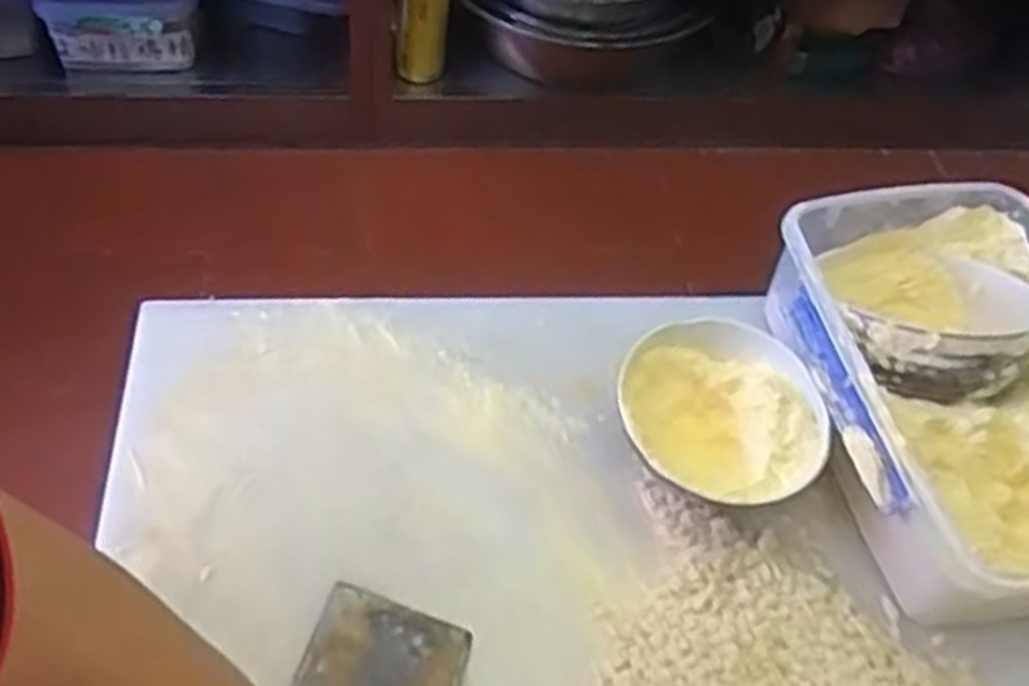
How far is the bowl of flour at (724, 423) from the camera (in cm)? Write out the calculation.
Edges: (619, 414), (828, 416)
Physical size ≈ 15.3 cm
Size in pixels = √((828 - 619)² + (416 - 414)²) = 209 px
Focal length ≈ 1000 px
Distance = focal length × physical size / size in pixels = 1000 × 15.3 / 209 = 73.2 cm
